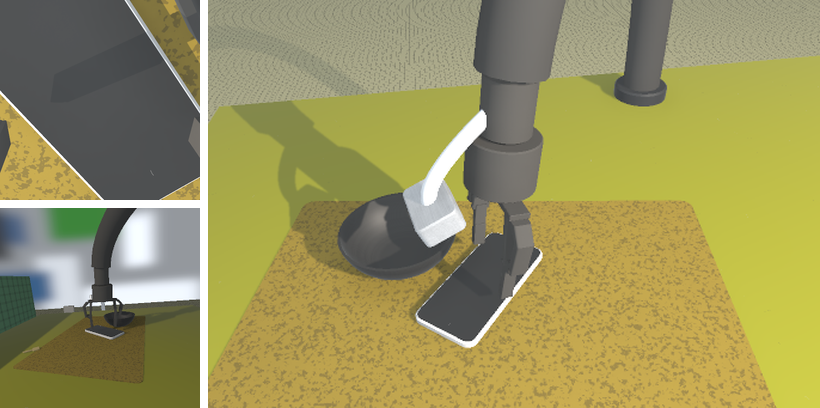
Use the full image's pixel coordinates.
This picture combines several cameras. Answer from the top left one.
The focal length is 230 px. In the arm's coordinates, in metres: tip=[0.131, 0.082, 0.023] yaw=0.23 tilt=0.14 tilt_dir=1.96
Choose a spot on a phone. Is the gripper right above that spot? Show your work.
Phone: at (84, 84)
Spot straight below the gripper: (97, 114)
Offset right in the image ≈ -0.007 m
Offset up in the image ≈ 0.015 m
Image right, in the arm's axes = (cos(yaw), sin(yaw)) = (cos(0.23), sin(0.23)) = (0.974, 0.228)
Image up, in the arm's axes = (-sin(yaw), cos(yaw)) = (-0.228, 0.974)
Move = offset right × image right + offset up × image up = -0.007 × (0.974, 0.228) + 0.015 × (-0.228, 0.974) = (-0.010, 0.013) m
New position = tip + move = (0.131, 0.082) + (-0.010, 0.013) = (0.121, 0.095) m
Distance to move = √((-0.010)² + 0.013²) = 0.016 m
Lined up (within 0.02 m)? 0.016 < 0.02, so yes
